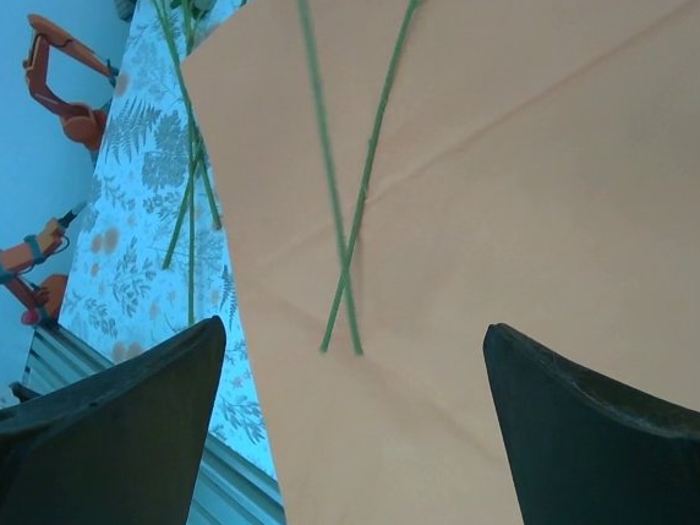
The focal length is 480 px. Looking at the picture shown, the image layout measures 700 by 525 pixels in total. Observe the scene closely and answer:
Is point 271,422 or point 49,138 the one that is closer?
point 271,422

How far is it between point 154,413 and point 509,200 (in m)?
0.289

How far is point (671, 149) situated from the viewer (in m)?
0.279

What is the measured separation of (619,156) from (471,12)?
16.7cm

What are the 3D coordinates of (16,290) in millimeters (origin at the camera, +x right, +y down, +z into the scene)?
(-520, 44, 752)

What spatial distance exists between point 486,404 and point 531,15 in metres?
0.278

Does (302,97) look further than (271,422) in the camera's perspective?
Yes

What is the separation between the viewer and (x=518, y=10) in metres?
0.350

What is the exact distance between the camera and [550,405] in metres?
0.098

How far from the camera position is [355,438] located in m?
0.382

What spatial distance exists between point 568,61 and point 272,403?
36.4 cm

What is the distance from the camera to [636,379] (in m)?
0.272

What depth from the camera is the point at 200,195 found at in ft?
1.830

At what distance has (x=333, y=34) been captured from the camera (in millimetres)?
463

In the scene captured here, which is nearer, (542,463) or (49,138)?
(542,463)

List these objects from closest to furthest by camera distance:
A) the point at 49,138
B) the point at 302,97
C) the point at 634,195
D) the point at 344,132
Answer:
1. the point at 634,195
2. the point at 344,132
3. the point at 302,97
4. the point at 49,138

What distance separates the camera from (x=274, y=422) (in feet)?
1.433

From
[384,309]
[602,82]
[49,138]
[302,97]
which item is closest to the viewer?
[602,82]

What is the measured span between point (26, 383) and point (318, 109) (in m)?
0.679

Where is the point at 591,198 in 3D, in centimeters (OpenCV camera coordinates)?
(15.4, -4.0, 30.2)

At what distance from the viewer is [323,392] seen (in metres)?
0.408

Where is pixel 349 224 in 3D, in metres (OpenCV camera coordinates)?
(0.000, -0.033, 0.418)

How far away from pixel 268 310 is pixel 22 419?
392 mm
